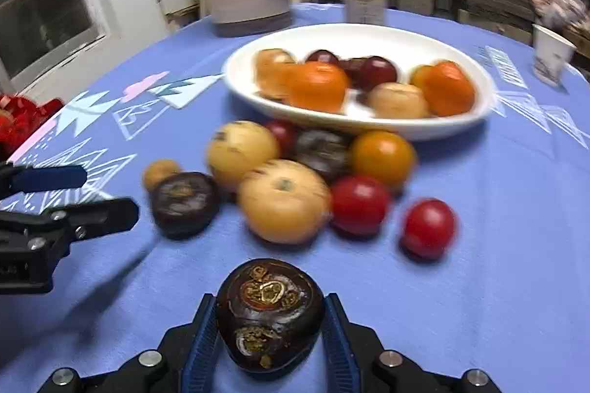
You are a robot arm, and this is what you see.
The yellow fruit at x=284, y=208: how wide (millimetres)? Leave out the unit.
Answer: 45
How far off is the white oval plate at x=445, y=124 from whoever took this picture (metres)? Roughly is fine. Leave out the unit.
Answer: 0.16
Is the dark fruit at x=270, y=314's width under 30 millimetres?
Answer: Nope
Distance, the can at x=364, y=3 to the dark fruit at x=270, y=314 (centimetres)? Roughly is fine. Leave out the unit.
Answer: 43
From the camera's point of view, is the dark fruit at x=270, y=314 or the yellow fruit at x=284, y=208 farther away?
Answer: yellow fruit
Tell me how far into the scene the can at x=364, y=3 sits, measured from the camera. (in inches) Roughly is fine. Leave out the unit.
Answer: 13
